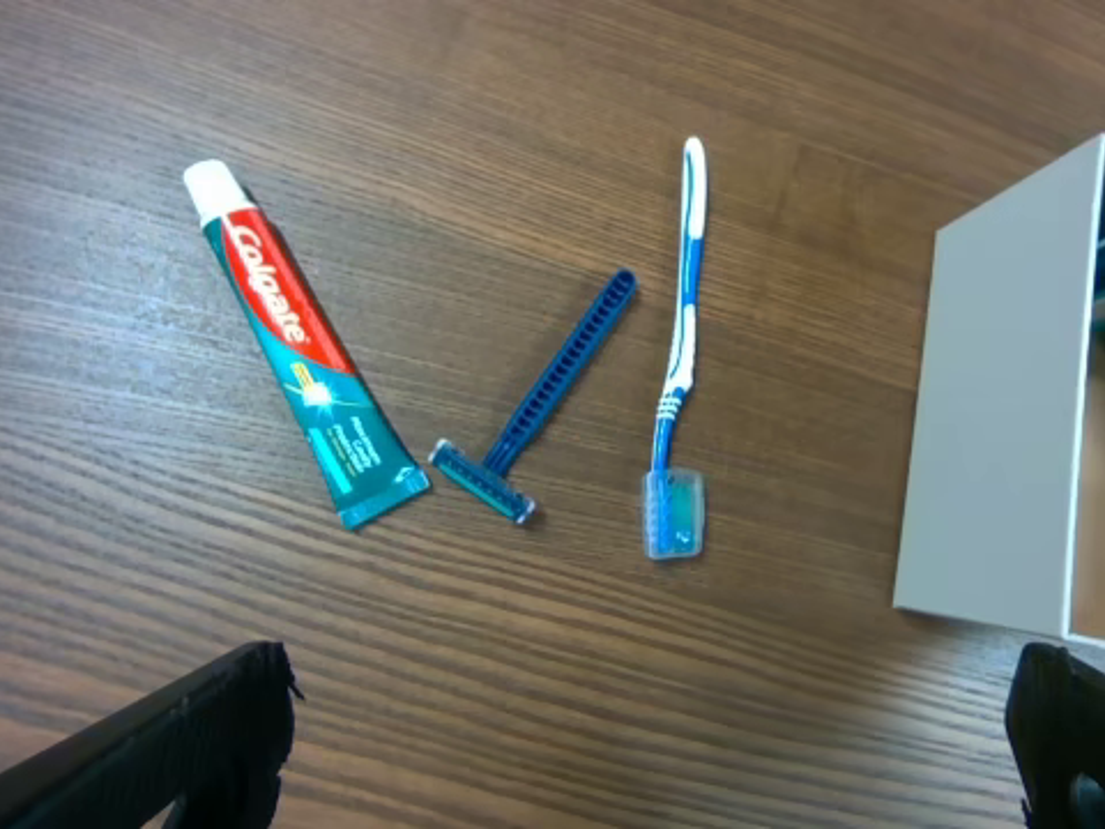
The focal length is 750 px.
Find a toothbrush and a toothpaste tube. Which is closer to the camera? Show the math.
Toothbrush: at (671, 484), depth ≈ 31.3 cm
Toothpaste tube: at (374, 475), depth ≈ 28.2 cm
Compare the depths: 28.2 < 31.3
Closer to the camera: toothpaste tube
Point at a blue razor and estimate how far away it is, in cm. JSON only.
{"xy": [477, 475], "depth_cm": 29.1}
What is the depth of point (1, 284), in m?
0.27
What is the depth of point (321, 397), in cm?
27.6
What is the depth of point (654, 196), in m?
0.34
